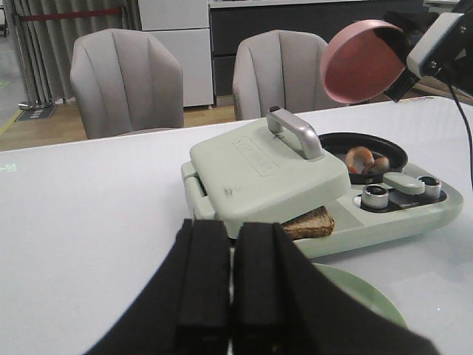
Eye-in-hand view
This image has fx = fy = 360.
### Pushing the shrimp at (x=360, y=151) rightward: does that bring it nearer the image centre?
no

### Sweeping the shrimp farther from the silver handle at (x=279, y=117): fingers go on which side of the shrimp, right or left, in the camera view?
left

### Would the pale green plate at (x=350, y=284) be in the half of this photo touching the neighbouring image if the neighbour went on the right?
yes

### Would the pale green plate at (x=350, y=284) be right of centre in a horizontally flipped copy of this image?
no

